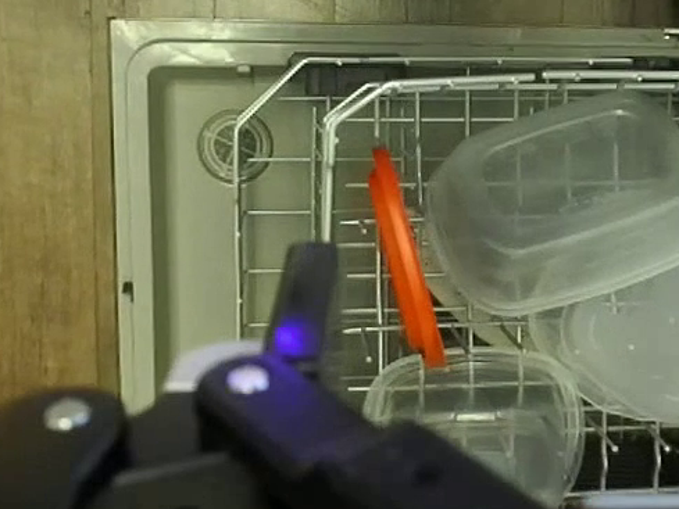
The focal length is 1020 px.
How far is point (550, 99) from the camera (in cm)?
82.5
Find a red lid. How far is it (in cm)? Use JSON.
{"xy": [403, 257], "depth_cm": 64.5}
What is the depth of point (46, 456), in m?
0.101
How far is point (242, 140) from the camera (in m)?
1.130
